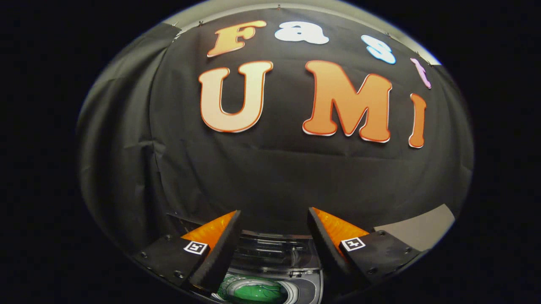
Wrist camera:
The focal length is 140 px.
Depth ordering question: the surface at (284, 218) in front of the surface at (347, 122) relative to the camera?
no
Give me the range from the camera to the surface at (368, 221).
52.8 centimeters
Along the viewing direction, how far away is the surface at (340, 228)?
8.9 centimeters
